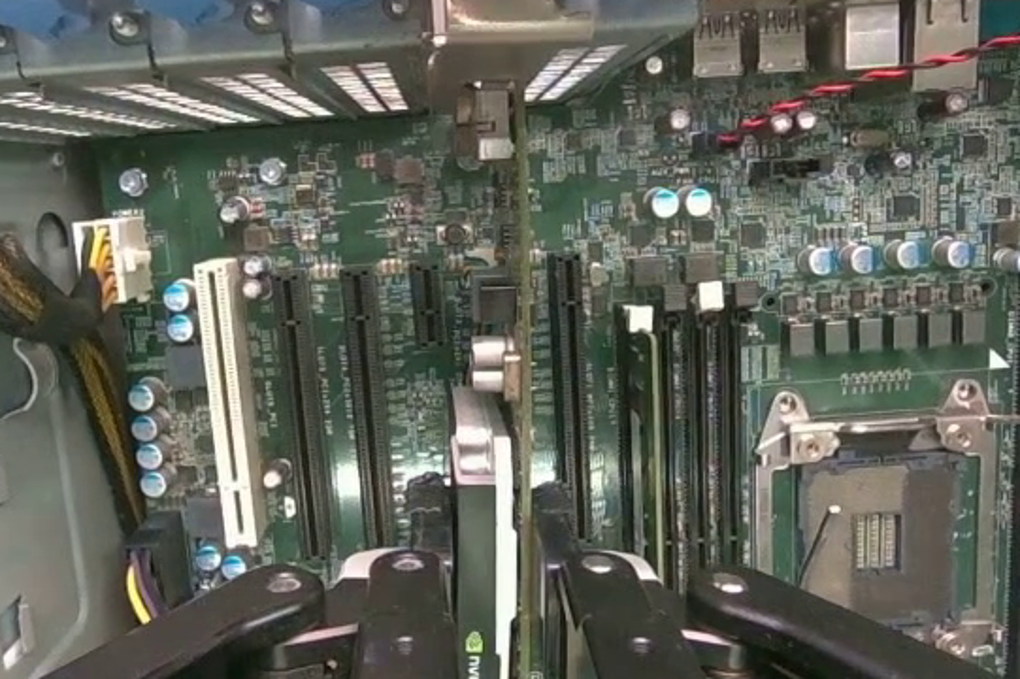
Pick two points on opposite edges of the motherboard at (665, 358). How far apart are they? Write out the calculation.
True span ≈ 27.5 cm
Endpoints: (127, 358), (1019, 358)
Span in the image = 1019 - 127 = 892 px
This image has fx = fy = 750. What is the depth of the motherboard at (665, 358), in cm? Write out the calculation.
Depth = focal length · true span / span in the image = 750 · 27.5 / 892 = 23.1 cm
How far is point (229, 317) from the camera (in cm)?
21.2
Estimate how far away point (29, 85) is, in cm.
11.6
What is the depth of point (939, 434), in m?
0.226
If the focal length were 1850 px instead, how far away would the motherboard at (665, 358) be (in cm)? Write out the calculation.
Depth = focal length · true span / span in the image = 1850 · 27.5 / 892 = 57.0 cm
